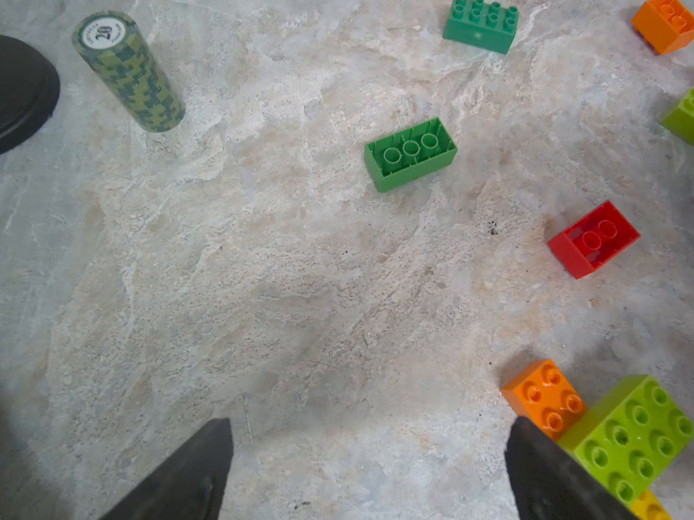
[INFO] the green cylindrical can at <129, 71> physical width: 4 cm
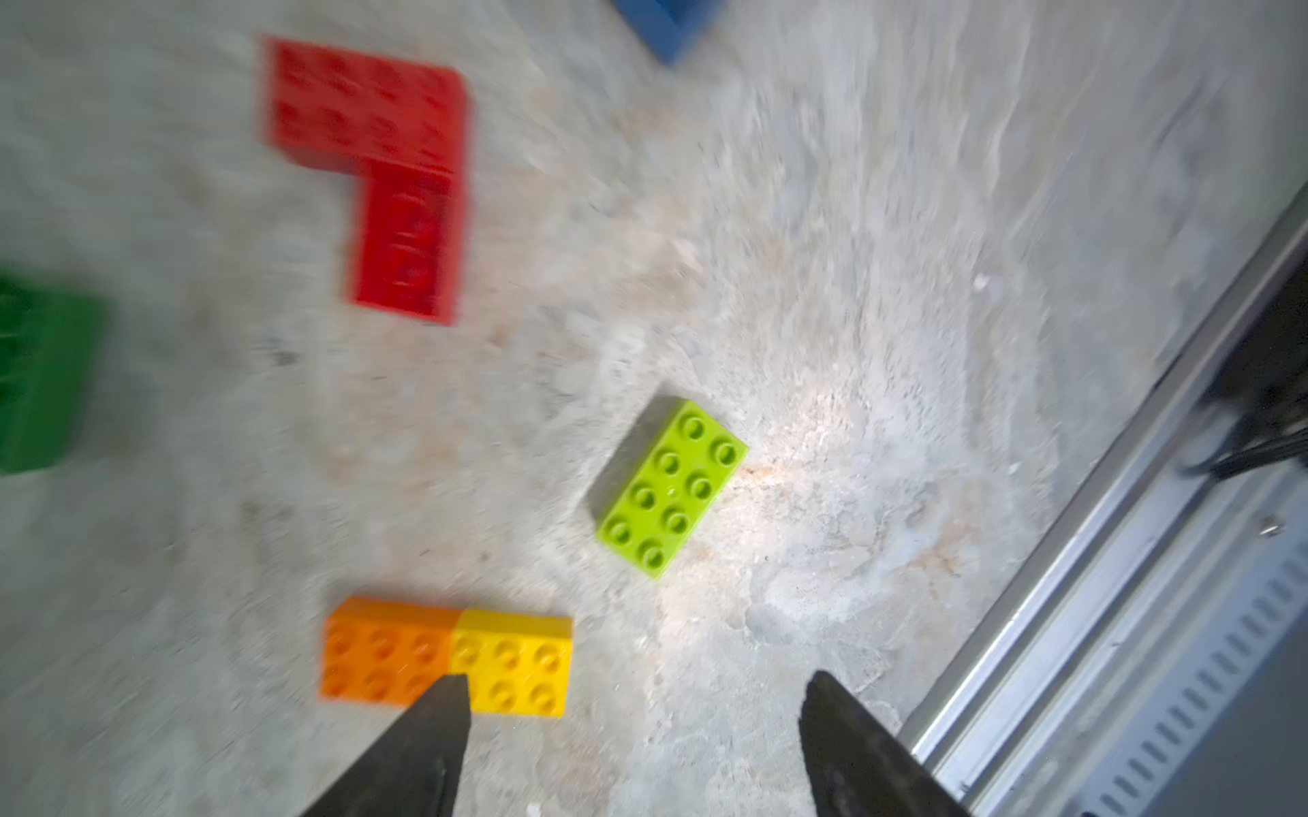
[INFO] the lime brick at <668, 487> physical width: 3 cm
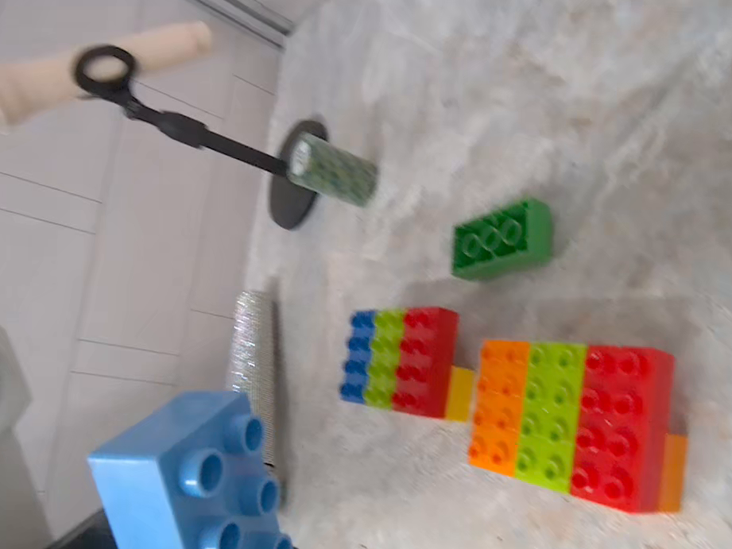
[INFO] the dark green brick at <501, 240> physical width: 4 cm
